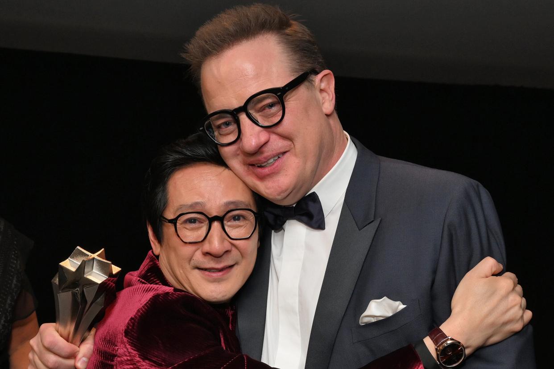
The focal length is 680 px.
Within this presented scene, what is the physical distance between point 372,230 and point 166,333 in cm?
72

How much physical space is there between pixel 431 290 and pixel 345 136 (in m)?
0.62

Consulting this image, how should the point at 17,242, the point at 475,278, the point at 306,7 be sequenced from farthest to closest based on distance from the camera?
1. the point at 306,7
2. the point at 17,242
3. the point at 475,278

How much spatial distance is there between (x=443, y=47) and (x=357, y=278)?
2.18m

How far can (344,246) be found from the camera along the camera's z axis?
218 cm

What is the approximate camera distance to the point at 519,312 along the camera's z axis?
200 centimetres

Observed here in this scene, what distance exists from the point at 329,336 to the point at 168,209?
706 millimetres

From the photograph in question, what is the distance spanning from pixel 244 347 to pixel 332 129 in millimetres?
799

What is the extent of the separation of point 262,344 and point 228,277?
259mm

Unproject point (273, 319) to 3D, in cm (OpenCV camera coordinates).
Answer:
(-1, 46, 234)

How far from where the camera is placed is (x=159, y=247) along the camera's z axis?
8.13ft

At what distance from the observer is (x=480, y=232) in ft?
6.83

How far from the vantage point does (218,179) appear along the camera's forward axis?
2312 mm

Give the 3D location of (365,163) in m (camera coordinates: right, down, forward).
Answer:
(0.30, -0.07, 2.29)

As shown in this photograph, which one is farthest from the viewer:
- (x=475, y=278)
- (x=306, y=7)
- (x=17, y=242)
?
(x=306, y=7)

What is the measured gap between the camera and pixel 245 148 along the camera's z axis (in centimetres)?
215

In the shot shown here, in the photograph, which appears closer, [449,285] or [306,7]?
[449,285]

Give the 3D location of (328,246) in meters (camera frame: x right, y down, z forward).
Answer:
(0.17, 0.21, 2.30)

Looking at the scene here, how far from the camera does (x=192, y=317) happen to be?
217 centimetres

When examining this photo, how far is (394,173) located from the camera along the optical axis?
2.26 m

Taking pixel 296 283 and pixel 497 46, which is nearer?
pixel 296 283

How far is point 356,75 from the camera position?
4180 mm
